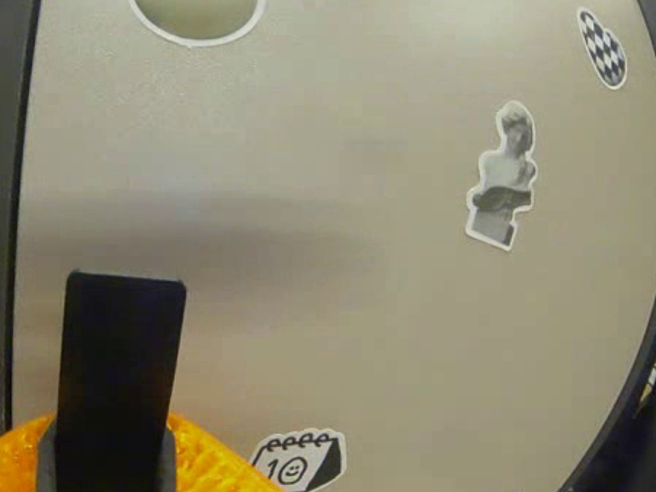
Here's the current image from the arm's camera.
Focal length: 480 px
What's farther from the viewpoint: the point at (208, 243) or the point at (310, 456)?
The point at (310, 456)
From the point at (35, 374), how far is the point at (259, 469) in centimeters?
9.4 cm
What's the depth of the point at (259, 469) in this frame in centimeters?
16.5 cm
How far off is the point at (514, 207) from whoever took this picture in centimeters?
18.8 cm
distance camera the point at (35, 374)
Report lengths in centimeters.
12.9 cm
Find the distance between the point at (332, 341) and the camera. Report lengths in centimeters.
16.5 cm
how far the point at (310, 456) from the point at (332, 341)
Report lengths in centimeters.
5.6 cm
